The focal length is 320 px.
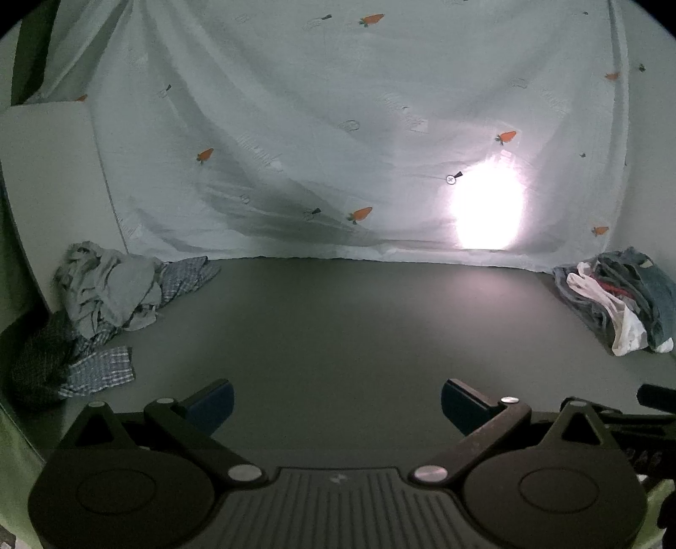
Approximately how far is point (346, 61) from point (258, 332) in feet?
2.397

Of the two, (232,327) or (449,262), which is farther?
(449,262)

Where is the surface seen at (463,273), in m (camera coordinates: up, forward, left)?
(0.094, 0.913, -0.389)

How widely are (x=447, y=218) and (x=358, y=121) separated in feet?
1.243

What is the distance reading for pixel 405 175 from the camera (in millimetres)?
804

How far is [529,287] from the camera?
2.803ft

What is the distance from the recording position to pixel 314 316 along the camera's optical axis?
0.702 metres

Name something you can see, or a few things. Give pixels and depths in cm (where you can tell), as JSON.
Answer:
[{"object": "white board", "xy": [47, 190]}, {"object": "pale carrot-print sheet", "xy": [338, 127], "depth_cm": 74.4}, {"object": "dark grey table", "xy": [359, 330], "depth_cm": 65.8}]

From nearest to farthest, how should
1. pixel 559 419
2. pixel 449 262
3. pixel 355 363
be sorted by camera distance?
1. pixel 559 419
2. pixel 355 363
3. pixel 449 262

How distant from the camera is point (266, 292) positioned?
0.788 m

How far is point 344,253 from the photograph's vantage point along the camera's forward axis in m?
0.929

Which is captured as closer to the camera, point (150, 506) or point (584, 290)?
point (150, 506)

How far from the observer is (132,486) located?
0.047 meters

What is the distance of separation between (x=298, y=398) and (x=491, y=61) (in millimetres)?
994

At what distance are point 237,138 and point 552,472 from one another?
90.3 cm

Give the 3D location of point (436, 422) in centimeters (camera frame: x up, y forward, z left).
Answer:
(-18.6, 45.3, -15.5)

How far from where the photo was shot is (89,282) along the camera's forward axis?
1.911 feet

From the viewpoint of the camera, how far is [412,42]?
615mm
